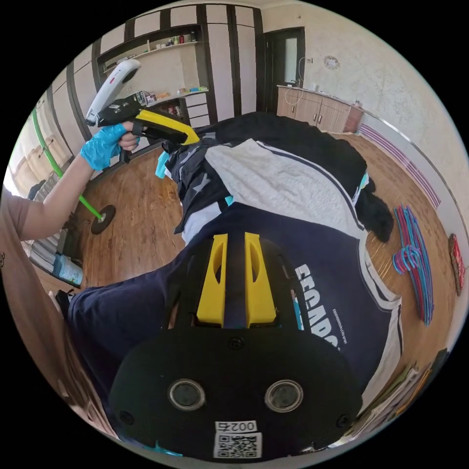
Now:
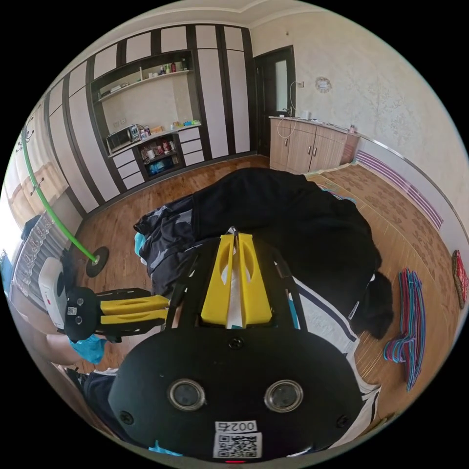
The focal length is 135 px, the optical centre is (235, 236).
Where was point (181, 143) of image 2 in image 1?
[187, 107]
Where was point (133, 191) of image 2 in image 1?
[138, 154]
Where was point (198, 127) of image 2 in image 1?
[205, 93]
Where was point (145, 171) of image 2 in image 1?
[150, 135]
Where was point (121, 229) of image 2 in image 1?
[128, 188]
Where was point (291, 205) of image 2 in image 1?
[297, 133]
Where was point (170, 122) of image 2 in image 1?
[177, 88]
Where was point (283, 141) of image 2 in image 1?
[290, 108]
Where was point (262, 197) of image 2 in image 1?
[273, 127]
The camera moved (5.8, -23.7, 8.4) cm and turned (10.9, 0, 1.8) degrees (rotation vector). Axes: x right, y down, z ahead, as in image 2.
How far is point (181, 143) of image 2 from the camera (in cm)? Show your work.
In image 1: (187, 107)
Lens distortion: too large to triangulate
Estimated depth ≈ 199.5 cm
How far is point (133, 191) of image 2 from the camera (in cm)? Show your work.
In image 1: (138, 154)
Lens distortion: too large to triangulate
Estimated depth ≈ 210.7 cm
